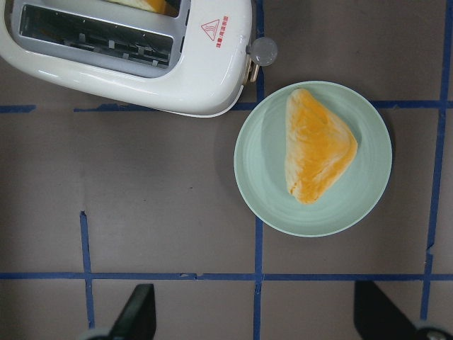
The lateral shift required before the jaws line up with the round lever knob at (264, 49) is 19 mm right.
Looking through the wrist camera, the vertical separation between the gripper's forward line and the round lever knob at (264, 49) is 151 mm up.
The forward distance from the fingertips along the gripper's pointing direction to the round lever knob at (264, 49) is 138 mm.
